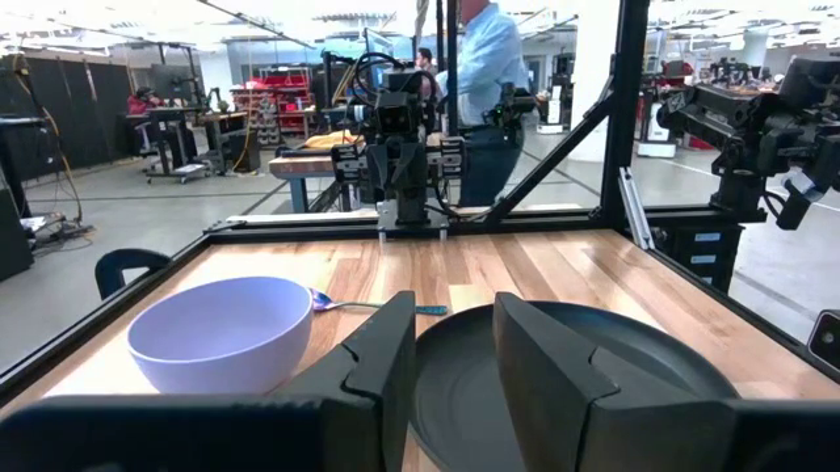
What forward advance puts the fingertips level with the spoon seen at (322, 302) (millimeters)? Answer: 378 mm.
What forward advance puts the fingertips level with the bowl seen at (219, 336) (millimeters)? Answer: 262 mm.
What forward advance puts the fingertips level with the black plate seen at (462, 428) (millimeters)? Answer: 165 mm.
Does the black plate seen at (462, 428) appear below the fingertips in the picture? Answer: Yes.
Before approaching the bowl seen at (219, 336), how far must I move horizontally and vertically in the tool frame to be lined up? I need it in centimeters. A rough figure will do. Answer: Left: 21 cm, then down: 18 cm.
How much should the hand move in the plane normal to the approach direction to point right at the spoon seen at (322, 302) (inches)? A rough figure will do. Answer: Left: 5 in, then down: 8 in.
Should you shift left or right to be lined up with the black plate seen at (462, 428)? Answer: Right.
